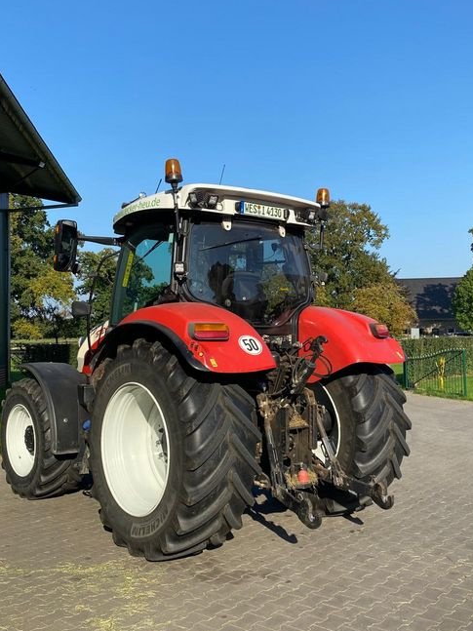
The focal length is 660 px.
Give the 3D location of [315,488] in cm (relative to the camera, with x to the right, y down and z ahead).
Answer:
(60, 131, 505)

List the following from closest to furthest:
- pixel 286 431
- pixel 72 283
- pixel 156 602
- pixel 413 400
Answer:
1. pixel 156 602
2. pixel 286 431
3. pixel 413 400
4. pixel 72 283

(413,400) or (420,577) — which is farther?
(413,400)

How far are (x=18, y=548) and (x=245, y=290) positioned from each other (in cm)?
260

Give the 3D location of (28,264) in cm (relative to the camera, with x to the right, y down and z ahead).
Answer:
(-1576, -386, 5005)

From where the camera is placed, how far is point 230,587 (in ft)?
13.9

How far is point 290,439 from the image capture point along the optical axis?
4849 mm

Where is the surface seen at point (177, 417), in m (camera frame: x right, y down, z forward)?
(-0.38, 0.66, 4.26)

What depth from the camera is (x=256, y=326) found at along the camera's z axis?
5343 millimetres

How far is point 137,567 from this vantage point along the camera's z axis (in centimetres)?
457

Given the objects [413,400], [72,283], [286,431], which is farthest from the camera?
[72,283]

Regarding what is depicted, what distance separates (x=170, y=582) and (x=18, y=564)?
1.13 metres

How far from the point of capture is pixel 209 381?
4.36 m

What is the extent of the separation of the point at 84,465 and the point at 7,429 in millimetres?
1501

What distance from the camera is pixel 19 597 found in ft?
13.3

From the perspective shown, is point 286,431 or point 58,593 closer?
point 58,593

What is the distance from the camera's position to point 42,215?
53.2m

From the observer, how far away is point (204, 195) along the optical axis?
4.89 m

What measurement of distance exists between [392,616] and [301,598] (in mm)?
554

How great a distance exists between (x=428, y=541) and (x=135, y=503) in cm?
235

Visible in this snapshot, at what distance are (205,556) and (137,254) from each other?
250 centimetres

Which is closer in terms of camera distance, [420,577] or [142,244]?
[420,577]

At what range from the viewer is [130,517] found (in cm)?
468
